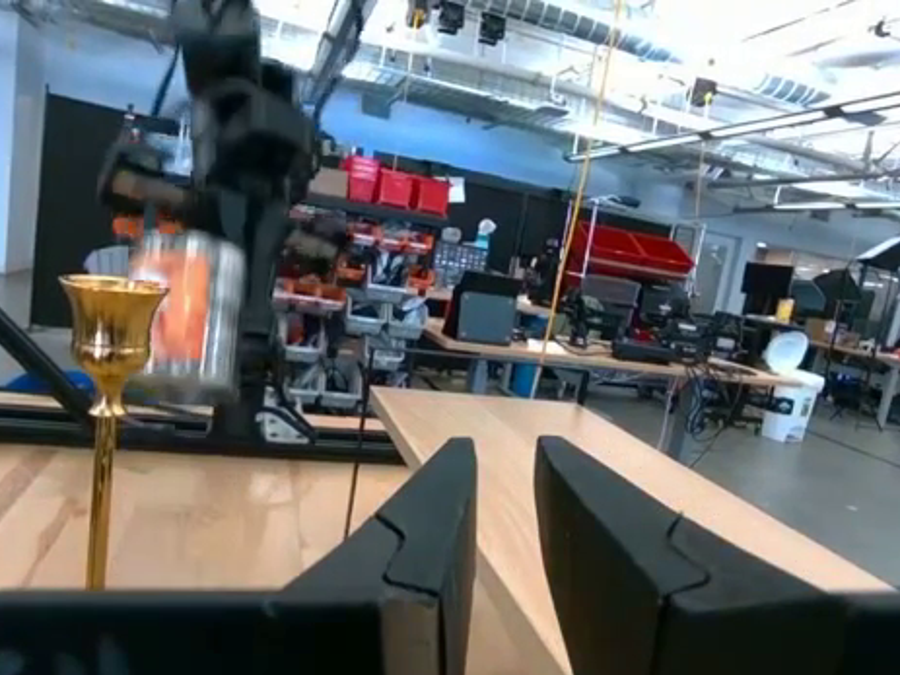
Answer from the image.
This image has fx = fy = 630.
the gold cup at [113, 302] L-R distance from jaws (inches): left 4.6
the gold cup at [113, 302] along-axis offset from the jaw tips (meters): 0.100
